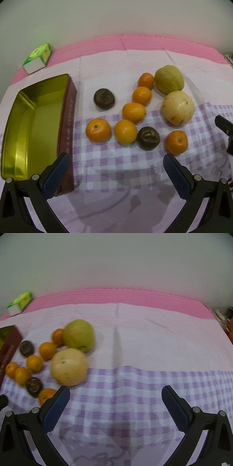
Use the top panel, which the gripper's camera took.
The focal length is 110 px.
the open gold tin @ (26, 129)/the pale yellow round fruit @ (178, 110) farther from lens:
open gold tin
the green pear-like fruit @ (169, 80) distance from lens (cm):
18.5
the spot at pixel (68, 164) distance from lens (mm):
94
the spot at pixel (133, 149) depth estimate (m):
0.178
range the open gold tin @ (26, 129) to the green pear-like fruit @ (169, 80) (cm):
34.2
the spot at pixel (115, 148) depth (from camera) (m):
0.180
